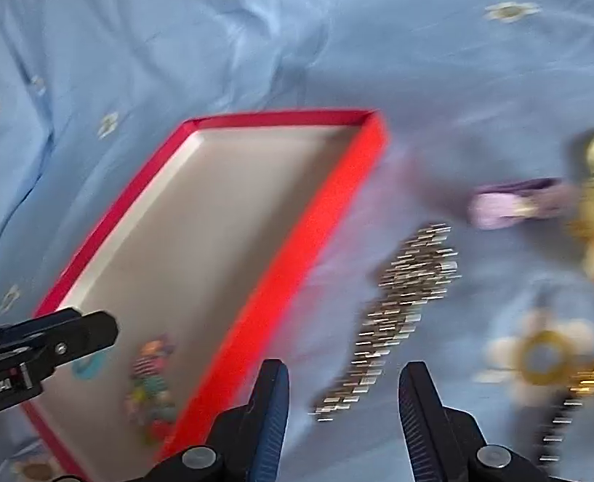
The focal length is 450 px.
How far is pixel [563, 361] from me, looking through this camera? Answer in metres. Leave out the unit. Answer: 0.149
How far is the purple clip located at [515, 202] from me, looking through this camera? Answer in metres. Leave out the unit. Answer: 0.187
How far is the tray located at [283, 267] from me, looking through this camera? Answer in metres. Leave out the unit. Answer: 0.234
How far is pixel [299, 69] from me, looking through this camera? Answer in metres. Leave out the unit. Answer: 0.429
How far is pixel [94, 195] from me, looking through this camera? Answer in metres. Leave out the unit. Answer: 0.525
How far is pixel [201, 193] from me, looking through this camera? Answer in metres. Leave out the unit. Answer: 0.366
